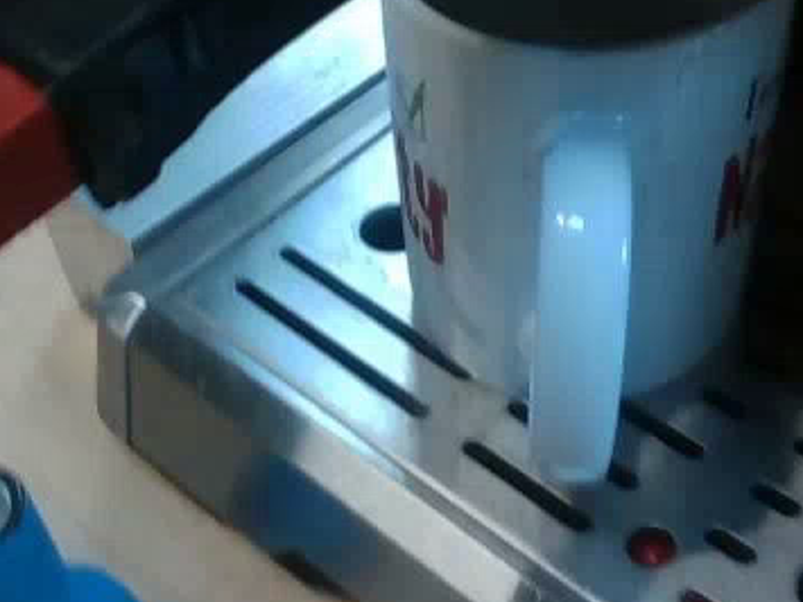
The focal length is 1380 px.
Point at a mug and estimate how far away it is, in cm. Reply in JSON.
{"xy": [580, 127], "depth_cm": 25.2}
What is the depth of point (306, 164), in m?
0.384
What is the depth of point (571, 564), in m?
0.292
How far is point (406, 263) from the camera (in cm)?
35.2
